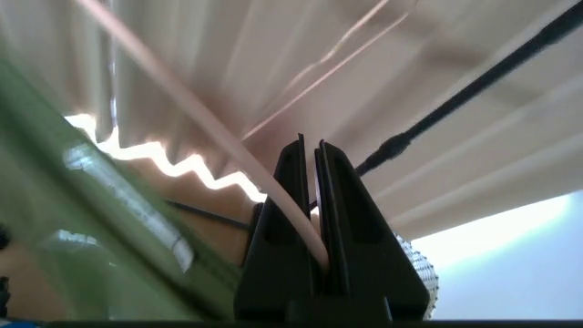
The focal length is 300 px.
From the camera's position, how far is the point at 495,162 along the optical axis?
90.7cm

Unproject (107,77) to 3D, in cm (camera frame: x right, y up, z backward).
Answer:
(-49.0, 23.4, -78.6)

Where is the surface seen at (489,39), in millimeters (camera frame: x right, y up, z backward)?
(385, 244, -571)

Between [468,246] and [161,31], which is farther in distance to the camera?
[468,246]

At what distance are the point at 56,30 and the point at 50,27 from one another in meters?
0.012

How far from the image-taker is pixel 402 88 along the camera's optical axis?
69.9cm

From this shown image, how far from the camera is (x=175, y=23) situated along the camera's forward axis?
0.622 meters

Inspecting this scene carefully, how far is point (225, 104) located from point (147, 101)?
0.244 meters

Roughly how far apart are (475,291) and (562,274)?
0.266 meters

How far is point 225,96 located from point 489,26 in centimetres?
60.4

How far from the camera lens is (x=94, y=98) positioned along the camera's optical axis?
0.862 metres

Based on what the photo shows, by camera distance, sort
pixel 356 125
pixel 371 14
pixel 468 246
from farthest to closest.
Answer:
1. pixel 468 246
2. pixel 356 125
3. pixel 371 14

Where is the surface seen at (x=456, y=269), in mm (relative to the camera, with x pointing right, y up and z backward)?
(641, -402, -1140)

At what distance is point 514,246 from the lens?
3.291 feet

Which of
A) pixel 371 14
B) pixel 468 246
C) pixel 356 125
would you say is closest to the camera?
pixel 371 14

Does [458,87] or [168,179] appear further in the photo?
[168,179]

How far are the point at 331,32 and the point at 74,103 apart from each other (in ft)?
2.655

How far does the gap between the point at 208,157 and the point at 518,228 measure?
1.114 meters

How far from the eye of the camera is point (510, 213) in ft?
3.418

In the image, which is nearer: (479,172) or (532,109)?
(532,109)

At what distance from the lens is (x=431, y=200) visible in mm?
1165

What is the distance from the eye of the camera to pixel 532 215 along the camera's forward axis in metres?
0.988

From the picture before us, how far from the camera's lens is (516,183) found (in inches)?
39.24
